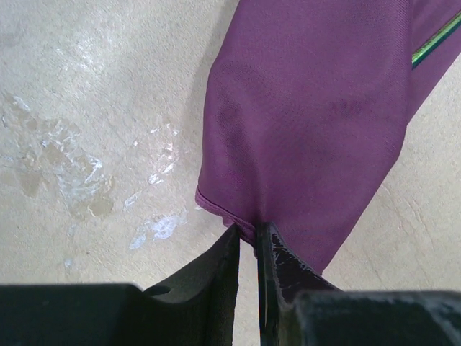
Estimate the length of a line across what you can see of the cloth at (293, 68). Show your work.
True span ≈ 9.8 cm
Endpoints: (229, 27), (403, 140)
Span in the image = √((403 - 229)² + (140 - 27)²) = 207 px
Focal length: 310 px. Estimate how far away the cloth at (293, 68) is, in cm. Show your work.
Distance = focal length × true span / span in the image = 310 × 9.8 / 207 = 14.7 cm
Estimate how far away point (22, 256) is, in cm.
17.7
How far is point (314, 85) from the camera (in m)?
0.138
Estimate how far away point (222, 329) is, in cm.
8.4
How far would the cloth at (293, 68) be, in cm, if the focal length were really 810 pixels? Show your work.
Distance = focal length × true span / span in the image = 810 × 9.8 / 207 = 38.3 cm
